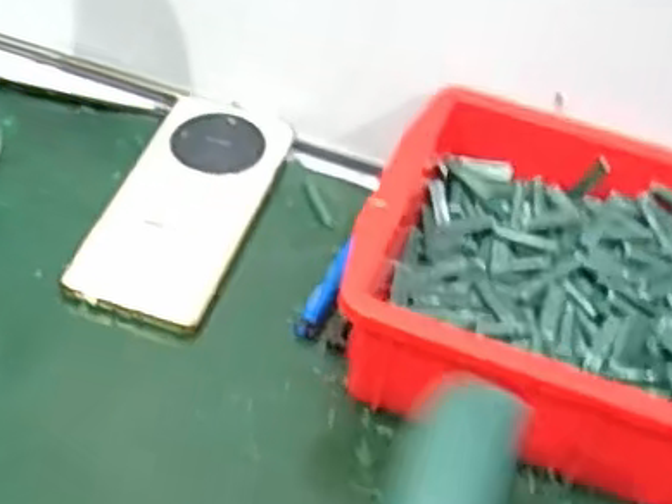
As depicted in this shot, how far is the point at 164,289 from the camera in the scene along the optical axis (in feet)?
1.720

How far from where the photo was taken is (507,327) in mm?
519

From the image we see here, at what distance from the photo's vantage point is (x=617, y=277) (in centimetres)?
53.7

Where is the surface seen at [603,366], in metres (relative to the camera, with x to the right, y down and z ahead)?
(0.129, 0.055, 0.505)

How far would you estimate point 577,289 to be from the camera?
532 millimetres

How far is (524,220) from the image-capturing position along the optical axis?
560 mm

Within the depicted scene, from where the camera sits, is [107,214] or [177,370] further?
[107,214]

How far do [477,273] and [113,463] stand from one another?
20.9 centimetres

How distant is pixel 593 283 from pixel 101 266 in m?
0.254

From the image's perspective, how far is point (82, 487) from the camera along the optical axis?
17.57 inches

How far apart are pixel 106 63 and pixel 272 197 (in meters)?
0.152

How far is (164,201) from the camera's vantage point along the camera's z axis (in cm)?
55.9

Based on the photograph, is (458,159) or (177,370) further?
(458,159)

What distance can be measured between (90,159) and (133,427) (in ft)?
0.621

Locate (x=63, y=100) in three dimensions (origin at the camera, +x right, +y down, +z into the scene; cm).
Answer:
(-17.0, -9.4, 62.6)

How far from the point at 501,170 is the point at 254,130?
144 millimetres

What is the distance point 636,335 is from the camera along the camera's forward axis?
0.511 meters

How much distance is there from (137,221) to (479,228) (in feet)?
0.603

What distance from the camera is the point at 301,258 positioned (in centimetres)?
56.0

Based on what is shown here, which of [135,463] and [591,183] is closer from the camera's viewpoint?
[135,463]

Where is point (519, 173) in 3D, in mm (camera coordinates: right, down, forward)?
(101, -44, 572)
